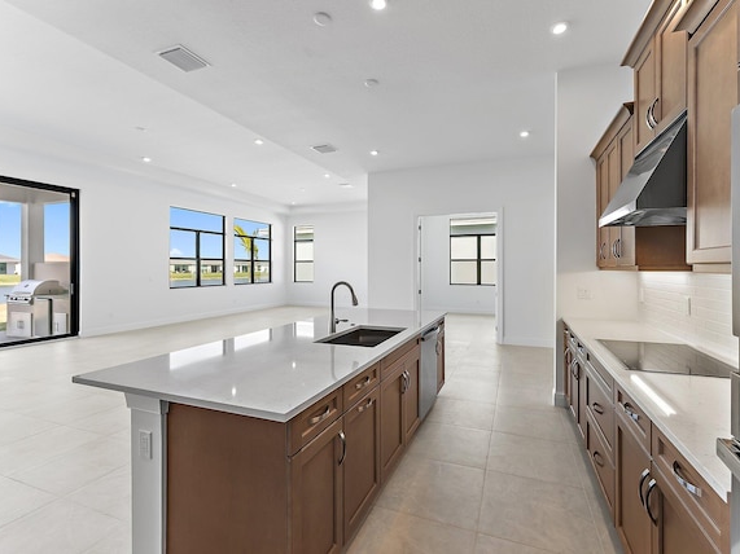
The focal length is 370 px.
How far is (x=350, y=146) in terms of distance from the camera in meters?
5.76

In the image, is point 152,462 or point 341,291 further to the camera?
point 341,291

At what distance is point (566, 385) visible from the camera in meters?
3.20

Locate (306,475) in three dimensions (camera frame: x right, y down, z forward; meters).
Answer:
(-0.23, 0.72, 1.34)

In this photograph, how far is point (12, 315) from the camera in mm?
6057

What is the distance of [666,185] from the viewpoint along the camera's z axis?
4.73ft

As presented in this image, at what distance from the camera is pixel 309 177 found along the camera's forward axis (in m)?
8.28

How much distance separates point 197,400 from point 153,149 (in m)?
6.37

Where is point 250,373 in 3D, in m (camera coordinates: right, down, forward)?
(-0.51, 0.42, 1.63)

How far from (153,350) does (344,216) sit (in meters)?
6.99

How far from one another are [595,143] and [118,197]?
794 cm

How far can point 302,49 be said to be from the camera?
10.6 feet

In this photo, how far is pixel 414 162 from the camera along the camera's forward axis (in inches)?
256

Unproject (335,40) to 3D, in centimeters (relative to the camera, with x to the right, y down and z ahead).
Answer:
(-28, -196, 308)

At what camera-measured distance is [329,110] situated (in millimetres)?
4478

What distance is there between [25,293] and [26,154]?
2.16 m

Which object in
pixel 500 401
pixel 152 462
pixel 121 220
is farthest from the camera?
pixel 121 220

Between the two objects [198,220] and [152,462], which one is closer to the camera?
[152,462]

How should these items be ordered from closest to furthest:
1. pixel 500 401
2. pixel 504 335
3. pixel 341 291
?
pixel 500 401
pixel 504 335
pixel 341 291

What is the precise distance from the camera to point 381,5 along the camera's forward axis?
265cm

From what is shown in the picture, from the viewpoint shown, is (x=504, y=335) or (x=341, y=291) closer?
(x=504, y=335)

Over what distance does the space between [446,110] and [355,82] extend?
1247 millimetres

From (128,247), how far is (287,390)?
760 cm
